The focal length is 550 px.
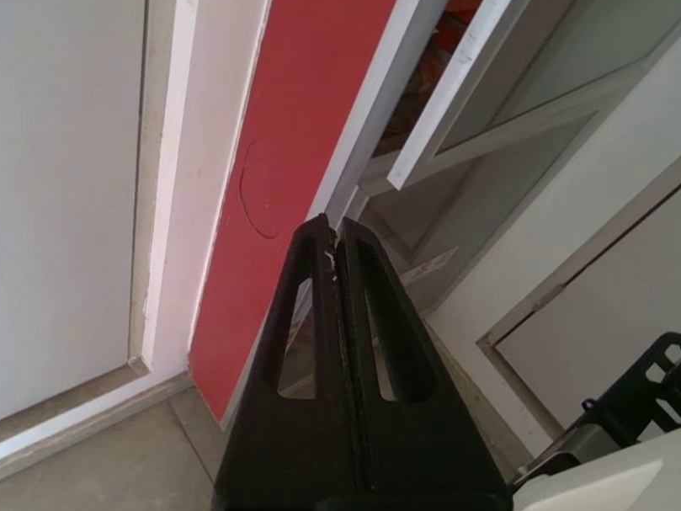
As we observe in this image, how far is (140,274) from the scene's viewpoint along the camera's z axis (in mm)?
858

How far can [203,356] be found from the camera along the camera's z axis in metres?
1.06

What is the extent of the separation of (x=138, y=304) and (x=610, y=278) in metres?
0.90

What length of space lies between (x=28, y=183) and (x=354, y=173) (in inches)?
14.47

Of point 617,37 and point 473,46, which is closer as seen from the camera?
point 473,46

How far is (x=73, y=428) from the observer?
108.3cm

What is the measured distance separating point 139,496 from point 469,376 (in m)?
0.88

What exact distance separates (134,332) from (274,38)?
639 mm

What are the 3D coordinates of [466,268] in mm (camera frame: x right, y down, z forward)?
(288, 31, 1310)

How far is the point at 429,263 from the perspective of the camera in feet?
3.54

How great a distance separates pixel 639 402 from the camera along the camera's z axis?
59.8 cm

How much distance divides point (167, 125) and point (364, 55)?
0.895 feet

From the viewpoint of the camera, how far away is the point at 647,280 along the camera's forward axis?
108.4cm

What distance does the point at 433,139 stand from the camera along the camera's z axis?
1.768ft

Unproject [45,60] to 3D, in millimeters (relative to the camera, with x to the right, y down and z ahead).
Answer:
(-283, -187, 497)

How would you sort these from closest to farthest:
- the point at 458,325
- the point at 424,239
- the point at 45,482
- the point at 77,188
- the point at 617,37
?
the point at 77,188 < the point at 617,37 < the point at 424,239 < the point at 45,482 < the point at 458,325

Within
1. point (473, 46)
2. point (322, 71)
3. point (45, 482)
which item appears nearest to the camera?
point (473, 46)

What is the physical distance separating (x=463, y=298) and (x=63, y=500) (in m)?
1.03

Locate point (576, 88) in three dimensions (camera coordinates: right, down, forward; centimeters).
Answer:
(32.9, -23.5, 81.0)

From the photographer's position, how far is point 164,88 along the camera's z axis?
2.006 ft

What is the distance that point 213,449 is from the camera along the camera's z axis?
1274 mm

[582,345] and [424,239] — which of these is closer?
[424,239]

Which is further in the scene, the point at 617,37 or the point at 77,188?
the point at 617,37
